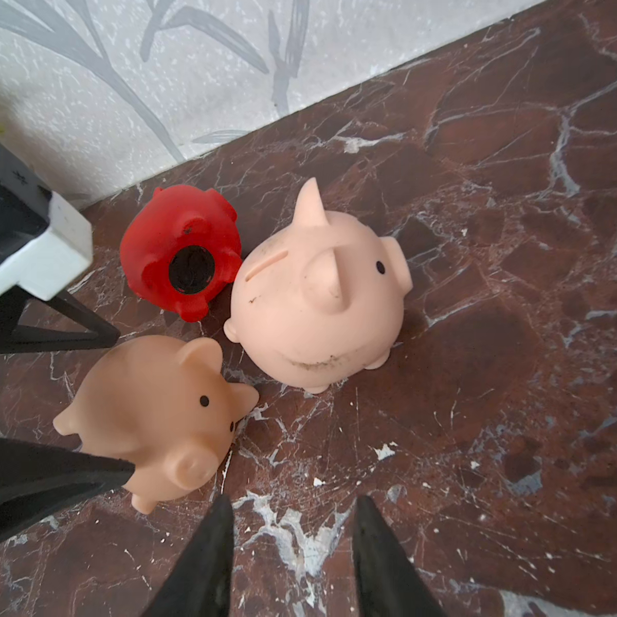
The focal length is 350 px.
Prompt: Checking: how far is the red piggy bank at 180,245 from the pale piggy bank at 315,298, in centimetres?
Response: 17.0 cm

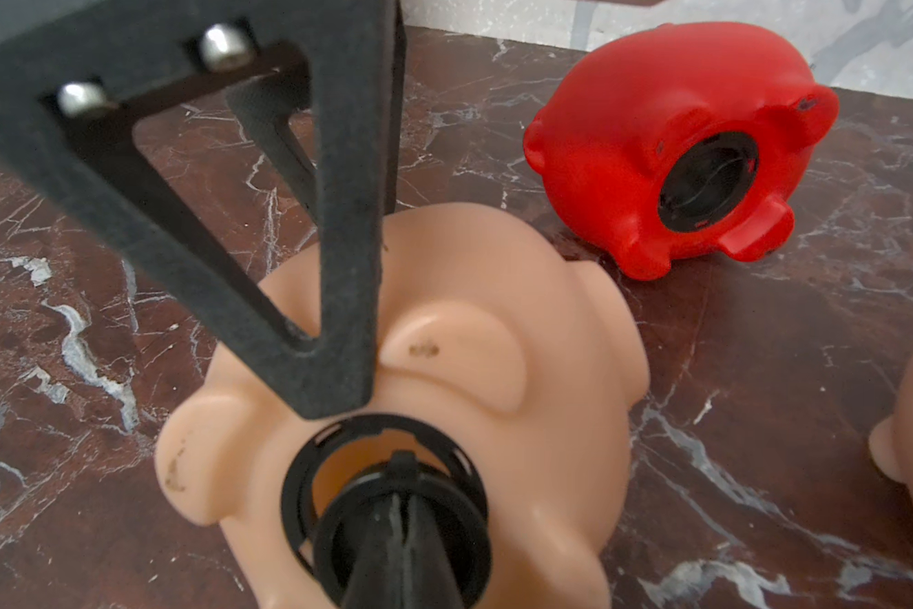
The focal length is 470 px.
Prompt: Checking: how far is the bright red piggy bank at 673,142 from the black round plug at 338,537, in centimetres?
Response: 17.0 cm

